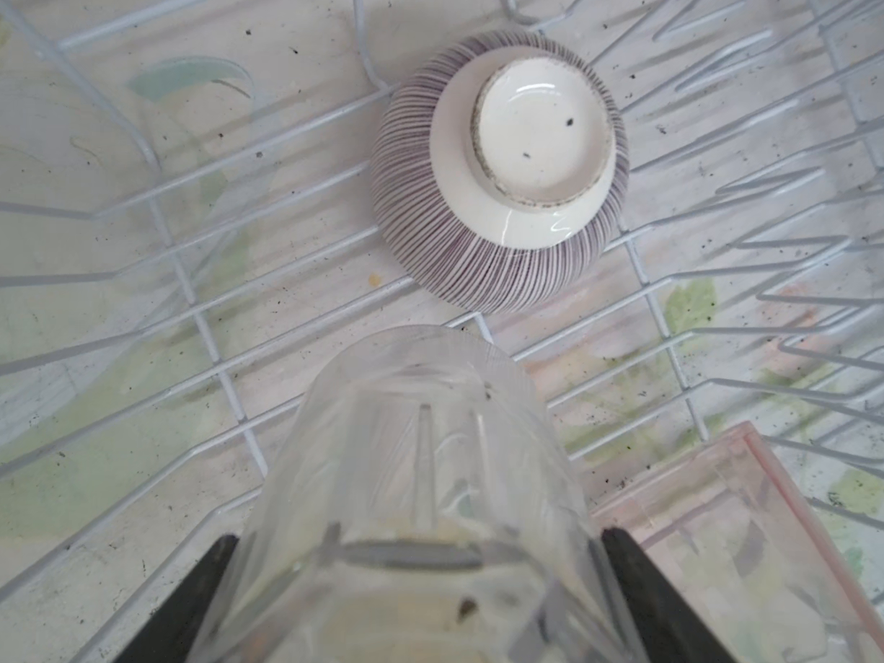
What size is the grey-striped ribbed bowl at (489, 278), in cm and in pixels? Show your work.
Actual size ≈ 9.6 cm
Opposite edges: (392, 251), (607, 90)
Apparent size = √((607 - 392)² + (251 - 90)²) = 269 px
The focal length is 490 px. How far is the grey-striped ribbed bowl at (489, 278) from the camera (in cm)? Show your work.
Depth = focal length · actual size / apparent size = 490 · 9.6 / 269 = 17.5 cm
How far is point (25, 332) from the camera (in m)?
0.217
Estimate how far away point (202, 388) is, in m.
0.226
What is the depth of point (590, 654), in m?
0.063
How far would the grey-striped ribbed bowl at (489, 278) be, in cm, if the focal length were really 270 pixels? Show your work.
Depth = focal length · actual size / apparent size = 270 · 9.6 / 269 = 9.6 cm
